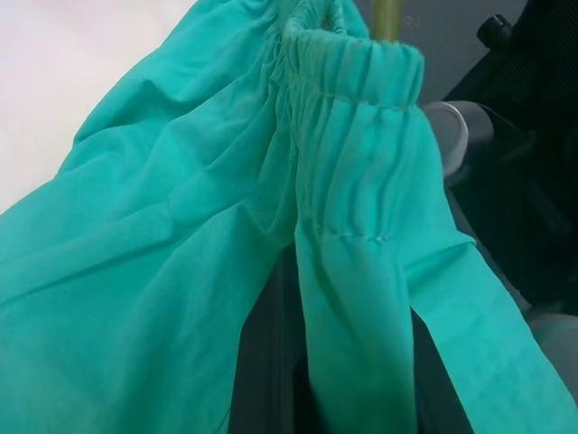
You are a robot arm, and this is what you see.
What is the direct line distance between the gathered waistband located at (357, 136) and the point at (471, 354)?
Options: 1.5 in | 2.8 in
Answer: 2.8 in
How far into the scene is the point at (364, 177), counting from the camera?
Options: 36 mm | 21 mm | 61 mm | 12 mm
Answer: 61 mm
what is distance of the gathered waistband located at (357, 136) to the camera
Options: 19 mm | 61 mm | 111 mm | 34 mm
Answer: 61 mm
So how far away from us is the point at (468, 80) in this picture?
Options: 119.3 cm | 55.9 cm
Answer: 55.9 cm
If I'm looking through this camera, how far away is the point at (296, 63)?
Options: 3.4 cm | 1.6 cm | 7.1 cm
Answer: 7.1 cm
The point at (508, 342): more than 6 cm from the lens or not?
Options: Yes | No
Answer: Yes
